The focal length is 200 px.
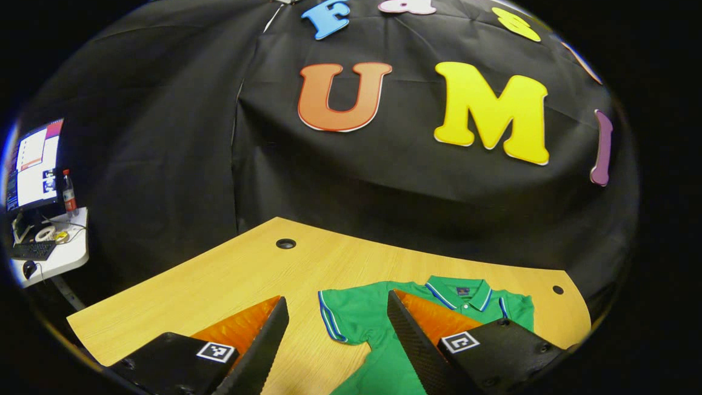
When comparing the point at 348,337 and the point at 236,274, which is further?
the point at 236,274

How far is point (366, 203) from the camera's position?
591 mm

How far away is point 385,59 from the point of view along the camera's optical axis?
449 mm

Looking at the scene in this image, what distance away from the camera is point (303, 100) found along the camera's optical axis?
554mm

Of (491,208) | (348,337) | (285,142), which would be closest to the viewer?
(348,337)

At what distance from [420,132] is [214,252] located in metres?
0.649

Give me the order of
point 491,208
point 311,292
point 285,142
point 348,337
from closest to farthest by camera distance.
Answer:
point 348,337 → point 311,292 → point 491,208 → point 285,142

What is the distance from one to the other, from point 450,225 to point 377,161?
0.982 feet

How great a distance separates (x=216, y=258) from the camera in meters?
0.367

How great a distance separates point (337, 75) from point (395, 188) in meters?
0.451

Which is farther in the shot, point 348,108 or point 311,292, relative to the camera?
point 348,108

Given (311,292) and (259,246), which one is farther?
(259,246)

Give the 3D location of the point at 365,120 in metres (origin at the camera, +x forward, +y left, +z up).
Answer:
(0.512, -0.041, 0.250)

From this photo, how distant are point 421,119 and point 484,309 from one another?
54.0 centimetres

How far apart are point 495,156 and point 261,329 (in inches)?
23.49

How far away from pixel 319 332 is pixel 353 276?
0.177 meters

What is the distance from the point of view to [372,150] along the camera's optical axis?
526 mm

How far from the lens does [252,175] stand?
71.1 centimetres

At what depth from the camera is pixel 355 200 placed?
601mm

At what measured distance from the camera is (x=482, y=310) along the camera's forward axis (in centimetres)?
25.4

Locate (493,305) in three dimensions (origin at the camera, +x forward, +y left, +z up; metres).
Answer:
(0.261, -0.300, -0.252)

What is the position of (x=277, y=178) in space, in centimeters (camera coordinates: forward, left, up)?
(67.9, 27.2, 8.1)

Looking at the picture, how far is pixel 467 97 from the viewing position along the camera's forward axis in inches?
15.64
